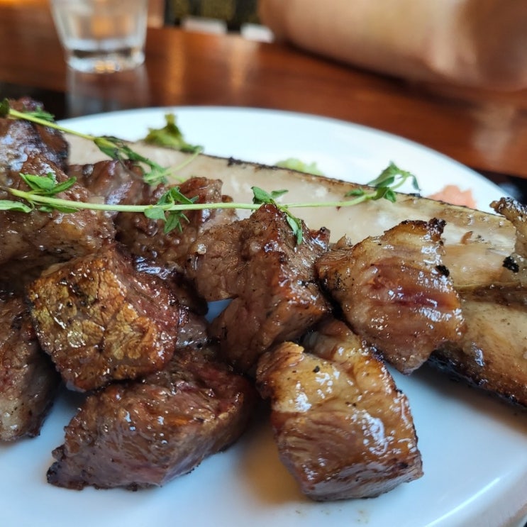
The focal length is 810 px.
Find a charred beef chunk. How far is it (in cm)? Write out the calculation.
Position in the image: (154, 426)
Endpoints: (47, 473), (249, 384)
Size in pixels = √((249 − 47)² + (473 − 384)²) = 221 px
True size ≈ 5.1 cm
Depth = focal length × true size ÷ size in pixels = 810 × 5.1 ÷ 221 = 18.7 cm
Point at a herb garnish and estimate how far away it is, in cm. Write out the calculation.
Position in the image: (385, 185)
Endpoints: (348, 196), (412, 174)
Size in pixels = √((412 − 348)² + (196 − 174)²) = 68 px
True size ≈ 2.0 cm
Depth = focal length × true size ÷ size in pixels = 810 × 2.0 ÷ 68 = 23.8 cm
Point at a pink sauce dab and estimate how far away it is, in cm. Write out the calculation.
Position in the image: (455, 196)
Endpoints: (428, 196), (475, 200)
Size in pixels = √((475 − 428)² + (200 − 196)²) = 47 px
True size ≈ 1.6 cm
Depth = focal length × true size ÷ size in pixels = 810 × 1.6 ÷ 47 = 27.6 cm
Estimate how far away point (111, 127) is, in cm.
31.8
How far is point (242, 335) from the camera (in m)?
0.20
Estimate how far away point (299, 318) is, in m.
0.19
